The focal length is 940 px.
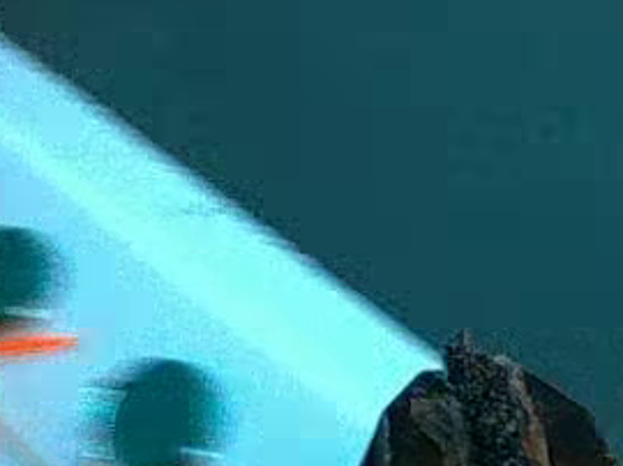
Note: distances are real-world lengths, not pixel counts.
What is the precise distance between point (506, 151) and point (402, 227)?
0.086 feet

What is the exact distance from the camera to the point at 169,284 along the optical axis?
186 millimetres

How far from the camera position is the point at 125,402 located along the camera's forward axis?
17.5 cm

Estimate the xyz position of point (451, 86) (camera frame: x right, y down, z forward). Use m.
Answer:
(0.030, -0.031, 0.197)

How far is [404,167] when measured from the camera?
19.1 cm

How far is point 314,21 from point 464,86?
3.9 centimetres

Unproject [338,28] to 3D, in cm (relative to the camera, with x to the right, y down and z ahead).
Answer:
(0.6, -4.5, 21.1)

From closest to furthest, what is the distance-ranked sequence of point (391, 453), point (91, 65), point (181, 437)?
point (391, 453) < point (181, 437) < point (91, 65)

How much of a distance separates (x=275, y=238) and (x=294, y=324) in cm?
2.0

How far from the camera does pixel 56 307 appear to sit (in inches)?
7.40

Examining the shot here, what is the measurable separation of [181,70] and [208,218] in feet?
0.13

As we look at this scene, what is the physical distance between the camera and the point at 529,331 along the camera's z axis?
0.556 feet

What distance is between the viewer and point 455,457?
85 mm

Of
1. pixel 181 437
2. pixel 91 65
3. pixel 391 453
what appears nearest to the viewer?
pixel 391 453

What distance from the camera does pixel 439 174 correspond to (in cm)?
18.8

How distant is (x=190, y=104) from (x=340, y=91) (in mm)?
33

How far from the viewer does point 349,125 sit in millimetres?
198

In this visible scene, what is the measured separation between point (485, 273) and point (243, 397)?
0.168 ft

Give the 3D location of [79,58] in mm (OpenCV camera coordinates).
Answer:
(-53, -40, 222)

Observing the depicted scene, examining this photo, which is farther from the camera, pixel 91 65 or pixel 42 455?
pixel 91 65

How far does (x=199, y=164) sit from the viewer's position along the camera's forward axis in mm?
201

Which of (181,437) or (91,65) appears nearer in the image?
(181,437)

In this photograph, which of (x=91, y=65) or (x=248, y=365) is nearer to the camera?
(x=248, y=365)
